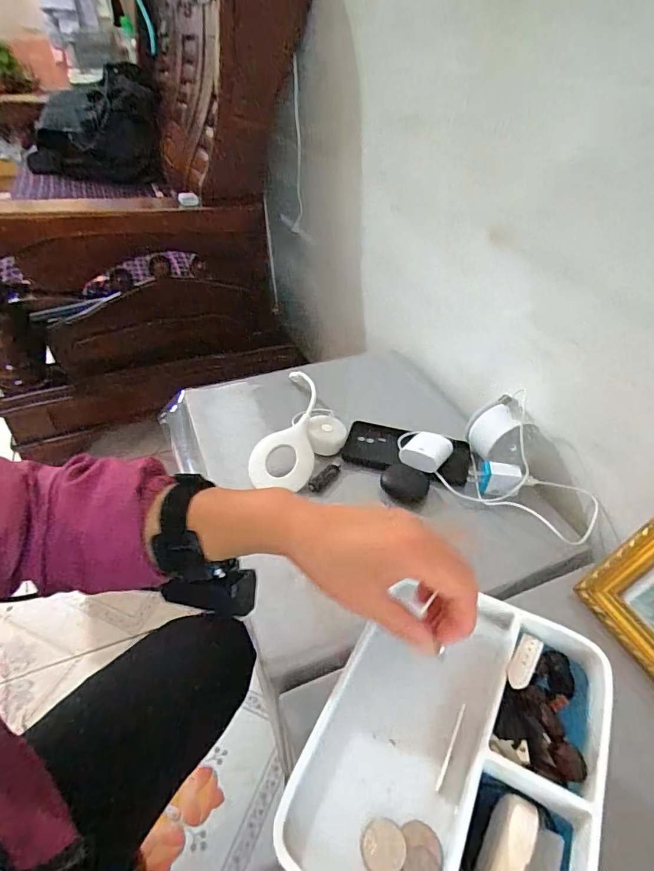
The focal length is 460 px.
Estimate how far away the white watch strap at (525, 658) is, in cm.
31.4
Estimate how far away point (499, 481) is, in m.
0.56
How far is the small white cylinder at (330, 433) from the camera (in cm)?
64.6
